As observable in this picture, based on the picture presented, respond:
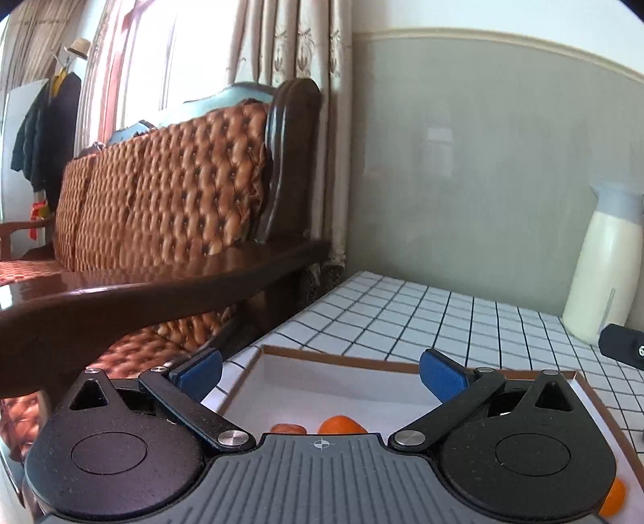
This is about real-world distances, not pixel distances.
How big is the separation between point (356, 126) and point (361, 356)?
0.496 meters

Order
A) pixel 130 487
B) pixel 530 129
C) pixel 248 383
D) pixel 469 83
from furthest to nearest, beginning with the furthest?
pixel 469 83 → pixel 530 129 → pixel 248 383 → pixel 130 487

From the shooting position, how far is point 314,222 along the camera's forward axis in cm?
64.4

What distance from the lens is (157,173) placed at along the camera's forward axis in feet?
2.183

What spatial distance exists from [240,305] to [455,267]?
0.432 metres

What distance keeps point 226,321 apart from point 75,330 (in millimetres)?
341

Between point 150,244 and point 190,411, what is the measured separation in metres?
0.708

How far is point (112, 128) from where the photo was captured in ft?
4.199

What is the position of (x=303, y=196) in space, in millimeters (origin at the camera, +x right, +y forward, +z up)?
(-38, 596, 167)

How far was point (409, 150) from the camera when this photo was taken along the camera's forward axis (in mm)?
564

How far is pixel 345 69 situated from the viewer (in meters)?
0.532

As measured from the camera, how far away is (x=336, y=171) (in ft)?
1.988

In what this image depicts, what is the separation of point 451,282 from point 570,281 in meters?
0.265

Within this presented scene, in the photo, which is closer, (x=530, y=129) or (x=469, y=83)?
(x=530, y=129)

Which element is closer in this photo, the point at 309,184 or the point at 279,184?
the point at 279,184

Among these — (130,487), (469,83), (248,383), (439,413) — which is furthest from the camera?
(469,83)

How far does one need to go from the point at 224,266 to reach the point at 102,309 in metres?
0.198

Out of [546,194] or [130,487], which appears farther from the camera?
[546,194]

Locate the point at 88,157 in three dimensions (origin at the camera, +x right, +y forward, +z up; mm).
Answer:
(-1061, 977, 549)

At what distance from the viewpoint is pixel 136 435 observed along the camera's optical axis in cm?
5.3

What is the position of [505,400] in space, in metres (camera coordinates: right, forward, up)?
(0.060, 0.080, -0.040)

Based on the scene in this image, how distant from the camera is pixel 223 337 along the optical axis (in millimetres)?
501

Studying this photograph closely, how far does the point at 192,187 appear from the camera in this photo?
58.6cm
